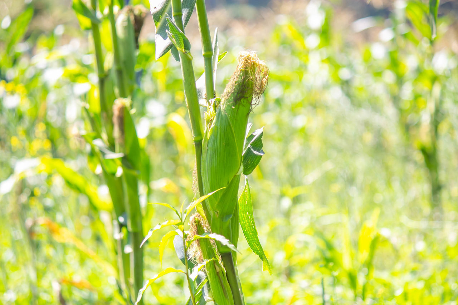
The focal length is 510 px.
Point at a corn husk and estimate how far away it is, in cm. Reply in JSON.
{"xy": [230, 143], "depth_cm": 67.5}
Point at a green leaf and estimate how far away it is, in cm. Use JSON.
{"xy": [250, 226], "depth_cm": 75.0}
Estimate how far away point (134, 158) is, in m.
1.111
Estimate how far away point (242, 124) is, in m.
0.694
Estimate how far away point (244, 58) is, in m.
0.686
